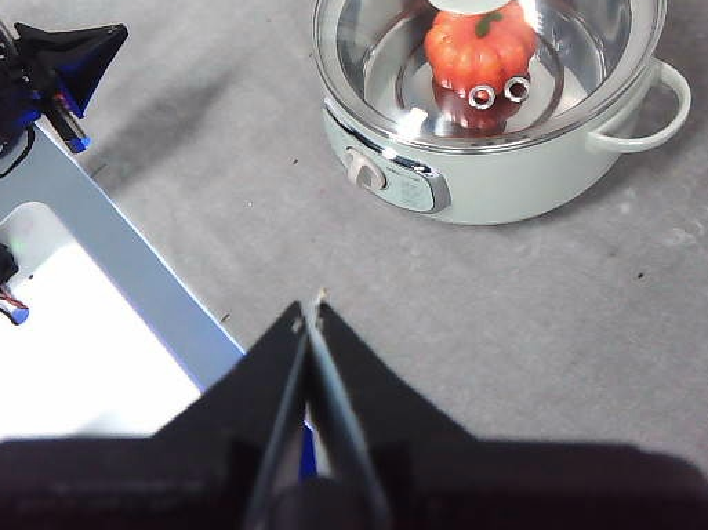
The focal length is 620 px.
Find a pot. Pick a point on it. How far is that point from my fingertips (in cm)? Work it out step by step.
Where the fingertips would meet: pixel (308, 316), depth ~ 13.4 cm
Pot: pixel (520, 166), depth ~ 40.8 cm
Ahead = object depth - fingertip depth = 40.8 - 13.4 = 27.4 cm
Right of the fingertips ~ 13.9 cm
Down from the fingertips ~ -4.6 cm
Straight-line distance = sqrt(ahead**2 + right**2 + down**2) = sqrt(27.4**2 + 13.9**2 + (-4.6)**2) = 31.1 cm
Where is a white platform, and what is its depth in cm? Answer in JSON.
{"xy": [36, 336], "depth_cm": 56.7}
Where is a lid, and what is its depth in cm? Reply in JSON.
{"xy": [492, 4], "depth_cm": 40.5}
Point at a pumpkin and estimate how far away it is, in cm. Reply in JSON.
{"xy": [480, 44], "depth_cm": 46.7}
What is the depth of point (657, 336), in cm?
44.8
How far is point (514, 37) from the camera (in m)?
0.465
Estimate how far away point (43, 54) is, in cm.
47.8
